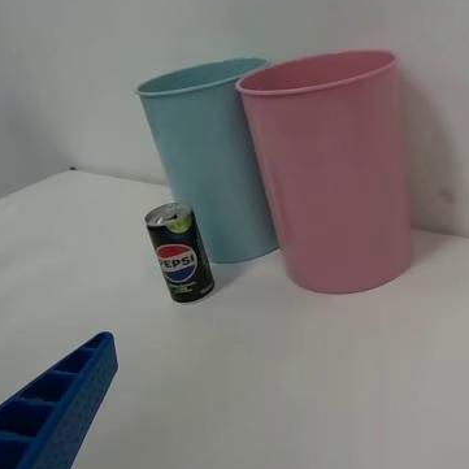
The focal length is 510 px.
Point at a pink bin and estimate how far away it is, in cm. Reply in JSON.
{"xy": [329, 151], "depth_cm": 46.8}
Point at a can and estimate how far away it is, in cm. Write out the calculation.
Pixel: (177, 243)
Endpoints: (165, 206), (196, 301)
Size in pixels = sqrt((196 - 165)^2 + (301 - 206)^2) = 100 px
Real size ≈ 11.2 cm
Distance from the camera = focal length * real size / size in pixels = 510 * 11.2 / 100 = 57.1 cm
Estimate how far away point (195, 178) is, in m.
0.59
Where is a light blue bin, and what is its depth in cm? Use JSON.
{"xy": [202, 134], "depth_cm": 56.4}
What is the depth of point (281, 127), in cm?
46.8
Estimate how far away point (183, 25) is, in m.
0.73
